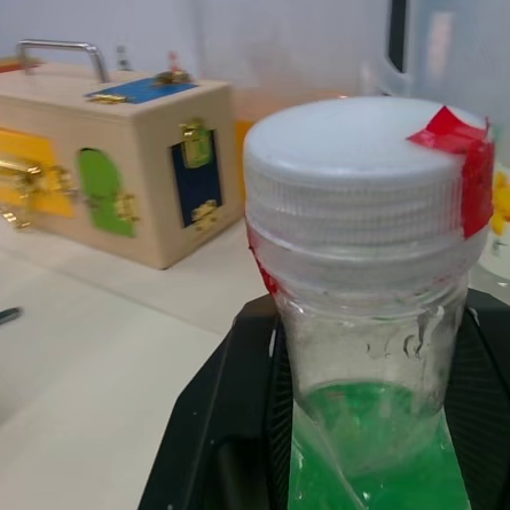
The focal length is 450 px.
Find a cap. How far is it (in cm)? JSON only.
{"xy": [353, 210], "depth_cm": 5.6}
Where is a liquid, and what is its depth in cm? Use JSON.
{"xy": [376, 476], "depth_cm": 9.1}
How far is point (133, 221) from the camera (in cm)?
36.7
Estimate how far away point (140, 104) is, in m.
0.332
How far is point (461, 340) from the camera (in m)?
0.075
